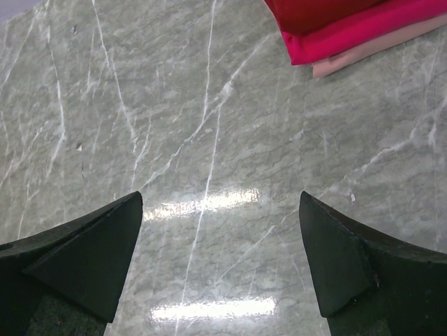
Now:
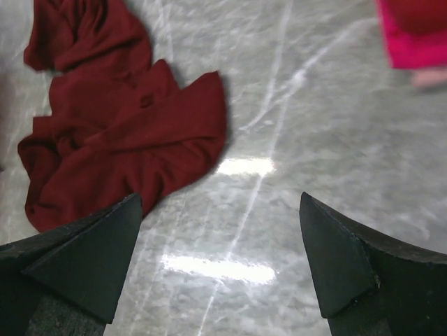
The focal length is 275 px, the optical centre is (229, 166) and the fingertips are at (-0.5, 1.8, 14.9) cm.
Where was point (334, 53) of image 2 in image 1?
[252, 64]
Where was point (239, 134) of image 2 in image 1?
[185, 146]
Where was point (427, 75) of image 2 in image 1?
[321, 66]
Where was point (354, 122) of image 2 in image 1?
[277, 116]
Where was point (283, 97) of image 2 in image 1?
[217, 107]
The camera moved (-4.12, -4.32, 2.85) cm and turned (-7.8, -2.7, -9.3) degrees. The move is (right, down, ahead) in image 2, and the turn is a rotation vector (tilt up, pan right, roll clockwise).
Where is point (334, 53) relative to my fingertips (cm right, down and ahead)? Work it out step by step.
Match in image 1: (252, 64)
Lens distortion: small
Corrected for the turn = (252, 64) rotated by (7.8, 2.7, 9.3) degrees = (287, 25)
Shift in x = 287 - 334 = -47 px
Pixels from centre = 287 - 229 = 58 px
Depth = (focal length * move right - pixels from centre * move ahead) / shift = (275 * (-4.12) - 58 * 2.85) / (-47) = (-1133 - 165.3) / (-47) = -1298.3 / (-47) = 27.6 cm
Right of the camera ≈ 10.7 cm
Down from the camera ≈ -11.5 cm
Offset = (right, down, depth) - fingertips = (10.7, -11.5, 27.6) - (-0.5, 1.8, 14.9) = (11.2, -13.3, 12.7) cm
Is that point where the fingertips would close? no
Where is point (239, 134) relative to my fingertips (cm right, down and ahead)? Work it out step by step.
Match in image 1: (185, 146)
Lens distortion: small
Corrected for the turn = (185, 146) rotated by (7.8, 2.7, 9.3) degrees = (204, 102)
Shift in x = 204 - 239 = -35 px
Pixels from centre = 204 - 229 = -25 px
Depth = (focal length * move right - pixels from centre * move ahead) / shift = (275 * (-4.12) - (-25) * 2.85) / (-35) = (-1133 - (-71.25)) / (-35) = -1061.75 / (-35) = 30.3 cm
Right of the camera = (x - centre x) * depth / focal length = (239 - 229) * 30.3 / 275 = 1.1 cm
Down from the camera = (y - centre y) * depth / focal length = (134 - 166) * 30.3 / 275 = -3.5 cm
Offset = (right, down, depth) - fingertips = (1.1, -3.5, 30.3) - (-0.5, 1.8, 14.9) = (1.6, -5.3, 15.4) cm
Is that point where the fingertips would close? no
